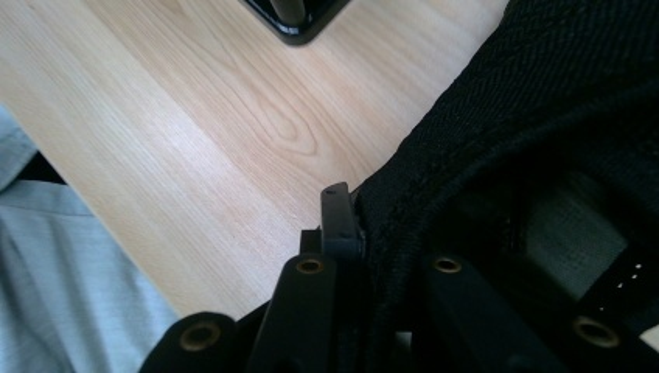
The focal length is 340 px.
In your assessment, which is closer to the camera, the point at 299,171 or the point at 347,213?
the point at 347,213

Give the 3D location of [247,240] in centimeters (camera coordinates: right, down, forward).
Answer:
(-4.4, 2.9, 18.5)

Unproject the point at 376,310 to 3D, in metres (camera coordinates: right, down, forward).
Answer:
(0.010, 0.027, 0.074)

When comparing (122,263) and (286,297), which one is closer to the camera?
(286,297)

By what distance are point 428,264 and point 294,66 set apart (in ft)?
0.490

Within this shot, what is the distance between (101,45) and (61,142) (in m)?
0.064

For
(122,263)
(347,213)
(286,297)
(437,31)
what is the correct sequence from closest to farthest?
(286,297) → (347,213) → (437,31) → (122,263)

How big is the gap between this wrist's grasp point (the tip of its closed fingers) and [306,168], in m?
0.076

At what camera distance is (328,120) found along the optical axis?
18.4cm

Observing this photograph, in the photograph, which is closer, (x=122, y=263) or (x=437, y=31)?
(x=437, y=31)

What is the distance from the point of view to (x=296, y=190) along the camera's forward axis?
0.183 metres

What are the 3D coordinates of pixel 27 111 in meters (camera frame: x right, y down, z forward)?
(-0.189, -0.047, 0.211)

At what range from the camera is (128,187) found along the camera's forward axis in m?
0.197

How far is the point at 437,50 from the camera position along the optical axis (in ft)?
0.584

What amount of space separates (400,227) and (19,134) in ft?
1.020

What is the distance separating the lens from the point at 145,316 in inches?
9.05

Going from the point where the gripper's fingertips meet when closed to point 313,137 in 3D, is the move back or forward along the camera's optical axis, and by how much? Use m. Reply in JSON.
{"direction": "forward", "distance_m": 0.072}

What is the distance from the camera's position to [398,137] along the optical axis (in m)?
0.178

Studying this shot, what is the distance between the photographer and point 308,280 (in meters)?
0.066

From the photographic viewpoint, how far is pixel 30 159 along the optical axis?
9.72 inches

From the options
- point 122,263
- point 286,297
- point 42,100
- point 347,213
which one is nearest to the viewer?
point 286,297

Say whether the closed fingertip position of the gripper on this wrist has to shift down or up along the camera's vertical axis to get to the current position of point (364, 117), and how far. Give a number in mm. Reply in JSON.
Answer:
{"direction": "up", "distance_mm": 43}

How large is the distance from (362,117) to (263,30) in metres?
0.077

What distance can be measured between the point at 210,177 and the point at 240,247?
0.141 feet

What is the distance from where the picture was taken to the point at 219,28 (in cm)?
19.6

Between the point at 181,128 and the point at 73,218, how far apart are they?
0.126 metres

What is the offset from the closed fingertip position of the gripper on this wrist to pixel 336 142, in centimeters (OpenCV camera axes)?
(-0.5, -3.0, 7.0)
